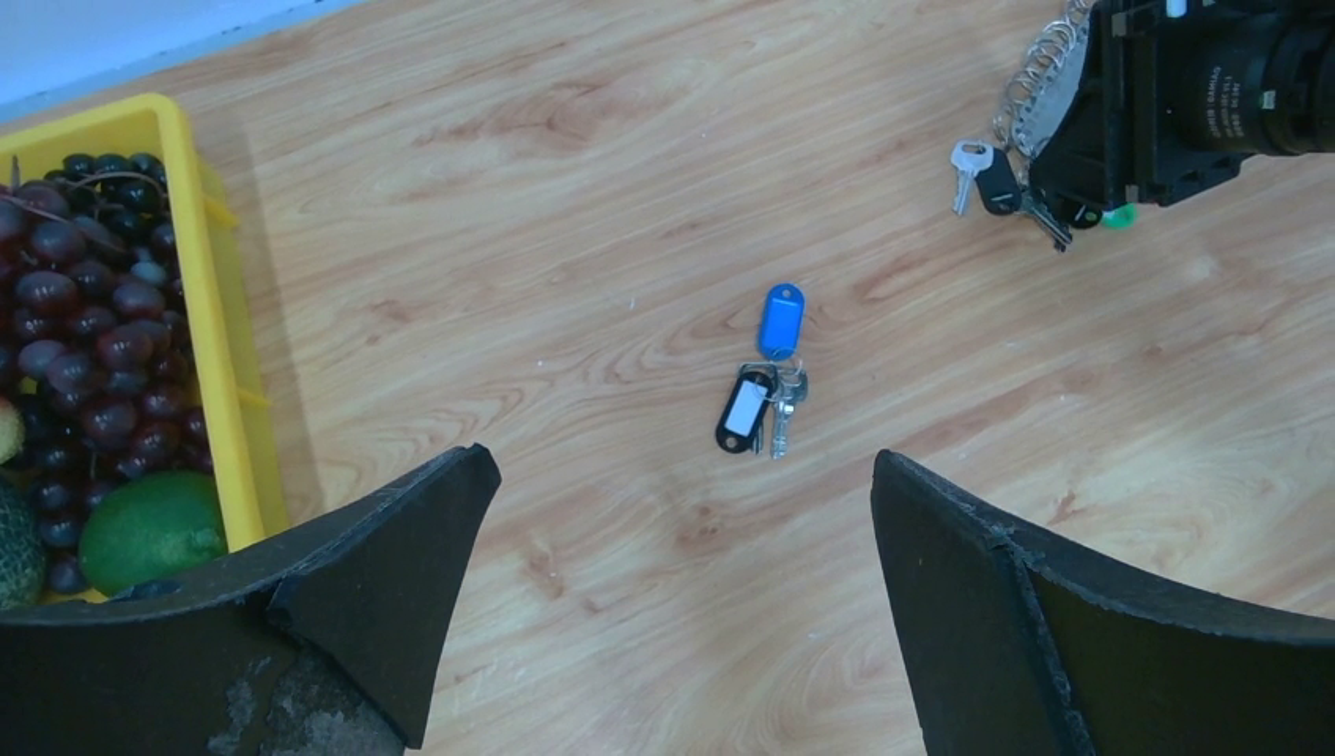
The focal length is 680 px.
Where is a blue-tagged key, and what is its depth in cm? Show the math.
Pixel: (786, 303)
Edges: (774, 359), (788, 284)
Apparent size = √((788 - 774)² + (359 - 284)²) = 76 px
Physical size ≈ 4.7 cm
Distance = focal length · physical size / apparent size = 680 · 4.7 / 76 = 42.1 cm
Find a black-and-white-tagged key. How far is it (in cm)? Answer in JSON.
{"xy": [970, 156], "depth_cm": 42.7}
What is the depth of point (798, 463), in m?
0.377
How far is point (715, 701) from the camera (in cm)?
34.4
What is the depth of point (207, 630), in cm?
6.3
